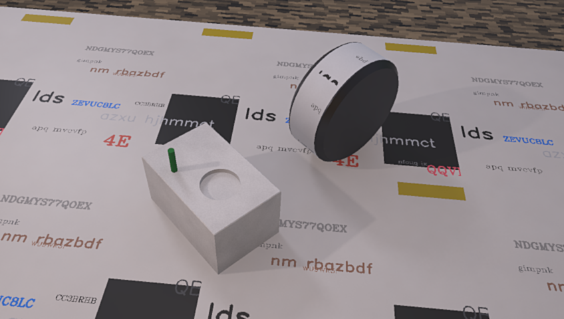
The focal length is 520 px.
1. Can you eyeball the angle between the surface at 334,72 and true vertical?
65°
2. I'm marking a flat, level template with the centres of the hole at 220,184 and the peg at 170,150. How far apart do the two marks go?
0.03 m
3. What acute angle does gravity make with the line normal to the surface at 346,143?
90°
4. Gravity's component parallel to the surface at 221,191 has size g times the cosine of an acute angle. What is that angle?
90°
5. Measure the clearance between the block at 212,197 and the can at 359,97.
0.05 m
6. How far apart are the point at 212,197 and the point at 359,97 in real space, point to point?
0.12 m
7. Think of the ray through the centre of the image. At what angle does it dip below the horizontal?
48°
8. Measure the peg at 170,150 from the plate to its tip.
0.02 m
